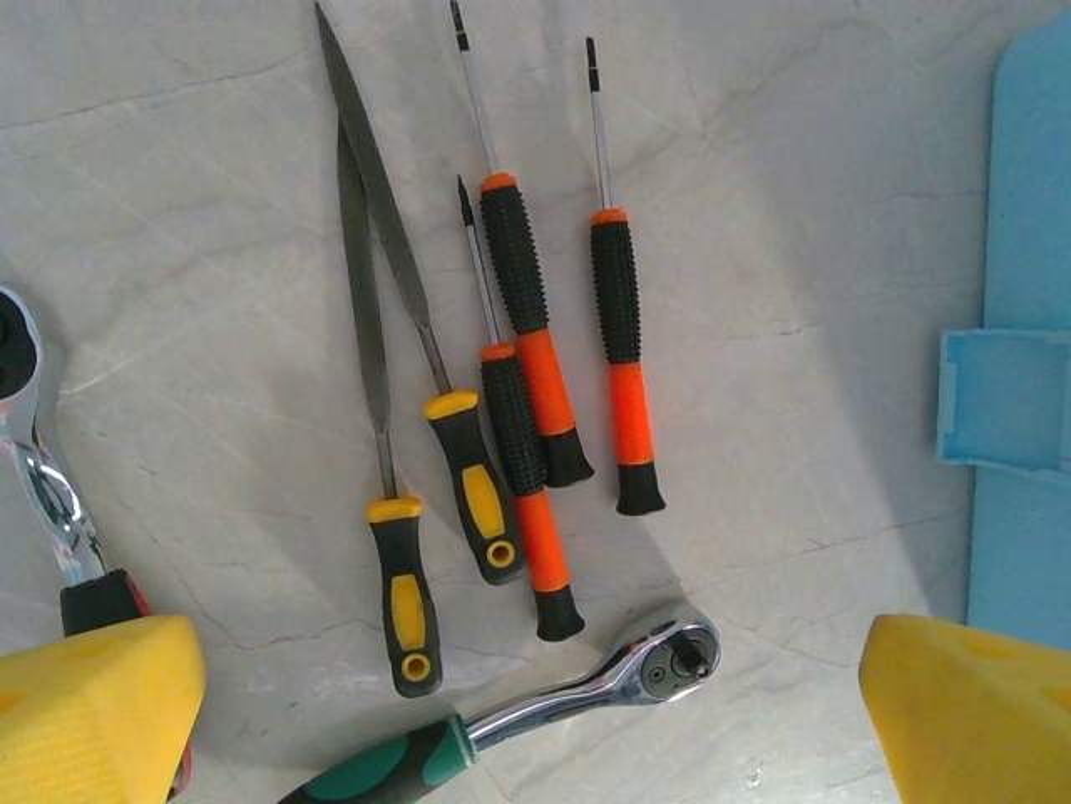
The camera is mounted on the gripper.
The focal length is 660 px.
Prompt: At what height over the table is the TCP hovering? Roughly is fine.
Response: The tips are 0.12 metres up.

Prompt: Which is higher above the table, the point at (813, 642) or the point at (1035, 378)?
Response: The point at (1035, 378) is higher.

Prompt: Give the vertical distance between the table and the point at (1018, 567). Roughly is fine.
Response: It's 0.02 metres up.

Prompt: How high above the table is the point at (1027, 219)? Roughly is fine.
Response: Its height is 0.02 metres.

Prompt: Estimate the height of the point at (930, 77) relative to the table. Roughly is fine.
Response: It's 0.00 metres up.

